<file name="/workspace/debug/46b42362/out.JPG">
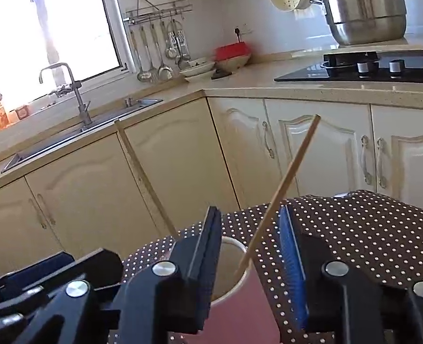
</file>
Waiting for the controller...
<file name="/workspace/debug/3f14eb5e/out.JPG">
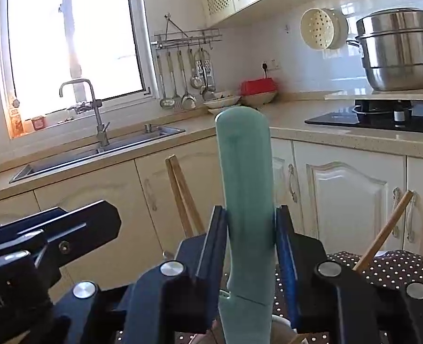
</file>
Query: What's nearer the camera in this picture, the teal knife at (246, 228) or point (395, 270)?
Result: the teal knife at (246, 228)
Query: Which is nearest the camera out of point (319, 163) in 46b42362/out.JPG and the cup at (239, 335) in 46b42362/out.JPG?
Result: the cup at (239, 335) in 46b42362/out.JPG
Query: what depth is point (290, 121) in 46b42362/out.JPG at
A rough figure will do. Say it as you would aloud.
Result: eighty-nine centimetres
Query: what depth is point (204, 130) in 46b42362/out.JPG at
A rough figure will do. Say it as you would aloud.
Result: one hundred thirty-three centimetres
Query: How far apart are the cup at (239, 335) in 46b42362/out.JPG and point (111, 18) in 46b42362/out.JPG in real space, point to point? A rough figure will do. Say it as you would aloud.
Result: one hundred eighty-seven centimetres
